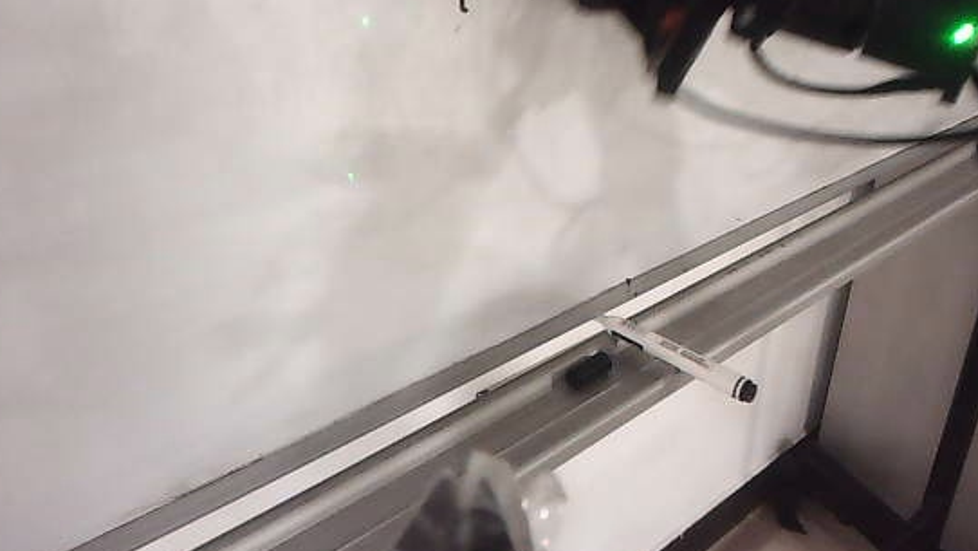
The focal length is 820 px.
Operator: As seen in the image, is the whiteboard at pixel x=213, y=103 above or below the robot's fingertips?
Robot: above
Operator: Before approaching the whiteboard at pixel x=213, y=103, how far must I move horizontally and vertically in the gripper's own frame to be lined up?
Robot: left 0.129 metres; down 0.062 metres
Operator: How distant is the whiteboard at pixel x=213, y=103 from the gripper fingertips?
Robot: 0.289 metres
